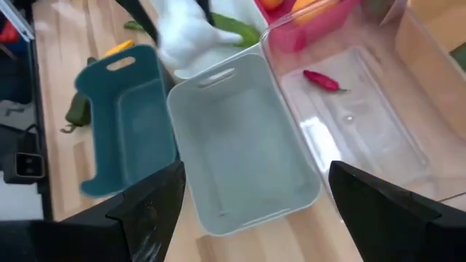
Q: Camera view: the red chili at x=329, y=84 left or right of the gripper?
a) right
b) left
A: a
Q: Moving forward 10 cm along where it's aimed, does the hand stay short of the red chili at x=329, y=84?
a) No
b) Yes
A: b
